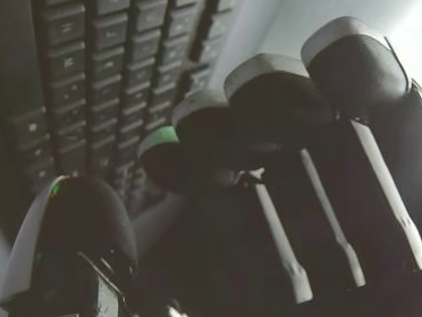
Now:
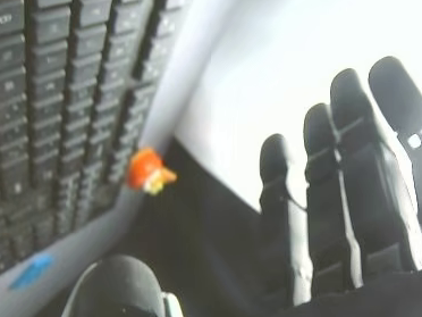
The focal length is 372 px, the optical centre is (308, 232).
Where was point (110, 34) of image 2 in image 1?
[171, 7]
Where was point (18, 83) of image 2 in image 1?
[77, 60]
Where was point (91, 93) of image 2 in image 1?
[149, 75]
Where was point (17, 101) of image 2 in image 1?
[76, 81]
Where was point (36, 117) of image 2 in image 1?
[95, 99]
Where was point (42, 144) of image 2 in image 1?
[100, 129]
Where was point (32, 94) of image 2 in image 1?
[91, 74]
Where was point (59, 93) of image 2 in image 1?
[118, 73]
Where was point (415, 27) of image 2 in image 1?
out of view
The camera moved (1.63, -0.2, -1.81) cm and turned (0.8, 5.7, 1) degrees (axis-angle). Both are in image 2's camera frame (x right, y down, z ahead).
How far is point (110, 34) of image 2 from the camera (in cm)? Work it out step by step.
Same point in image 1: (171, 7)
Lens distortion: small
With the camera's turn undone = (171, 7) rotated by (-0.8, -5.7, -1) degrees = (125, 7)
Shift in y = 7 - 34 = -27 px
Pixels from centre = 7 - 232 = -225 px
Depth = (focal length × move down - pixels from centre × move ahead) / shift = (372 × (-0.2) - (-225) × (-1.81)) / (-27) = (-74.4 - 407.25) / (-27) = -481.65 / (-27) = 17.8 cm
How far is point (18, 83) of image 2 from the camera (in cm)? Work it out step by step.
Same point in image 1: (77, 60)
Lens distortion: small
With the camera's turn undone = (77, 60) rotated by (-0.8, -5.7, -1) degrees = (21, 59)
Shift in y = 59 - 83 = -24 px
Pixels from centre = 59 - 232 = -173 px
Depth = (focal length × move down - pixels from centre × move ahead) / shift = (372 × (-0.2) - (-173) × (-1.81)) / (-24) = (-74.4 - 313.13) / (-24) = -387.53 / (-24) = 16.1 cm
